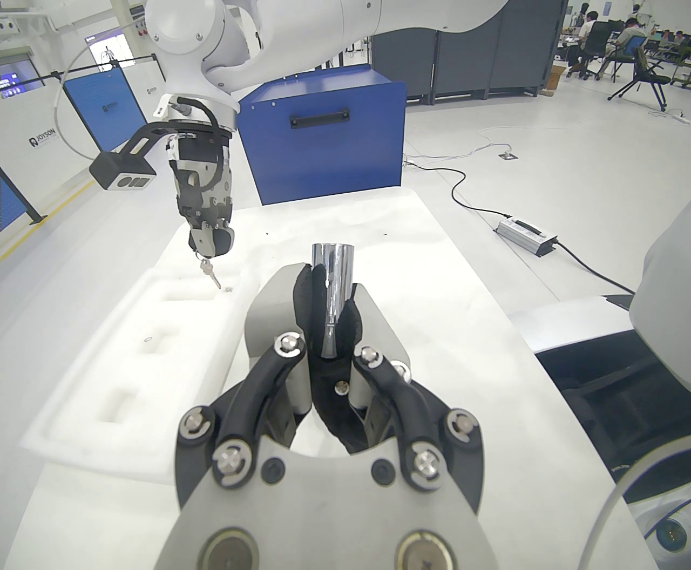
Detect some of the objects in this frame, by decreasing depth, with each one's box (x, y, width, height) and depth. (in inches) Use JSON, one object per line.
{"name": "cardboard box", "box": [545, 64, 21, 26], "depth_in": 149.0}
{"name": "blue panel", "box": [65, 68, 81, 83], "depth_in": 134.0}
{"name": "dark gray cabinet", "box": [371, 0, 196, 104], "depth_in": 127.3}
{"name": "silver power adapter", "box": [495, 217, 62, 40], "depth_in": 49.0}
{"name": "blue box", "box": [238, 64, 169, 141], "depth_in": 24.5}
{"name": "white foam tray", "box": [22, 269, 237, 214], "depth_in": 13.1}

